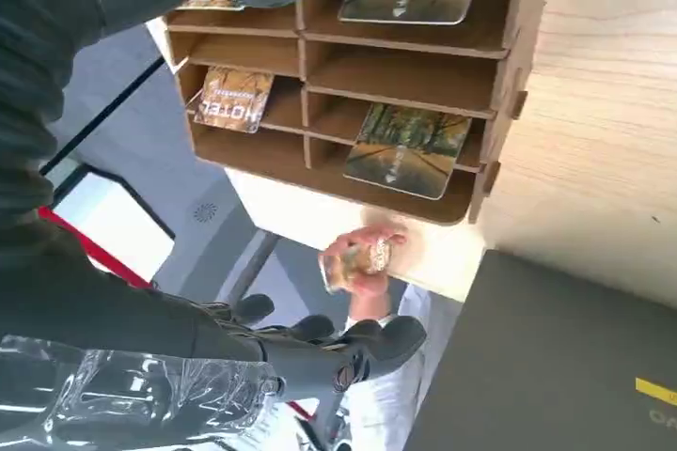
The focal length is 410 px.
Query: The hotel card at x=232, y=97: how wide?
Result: 3.7 centimetres
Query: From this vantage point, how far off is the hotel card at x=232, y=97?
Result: 24.7 centimetres
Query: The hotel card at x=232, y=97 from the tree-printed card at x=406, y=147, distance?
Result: 11.5 centimetres
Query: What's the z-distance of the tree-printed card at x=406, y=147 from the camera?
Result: 19.9 centimetres
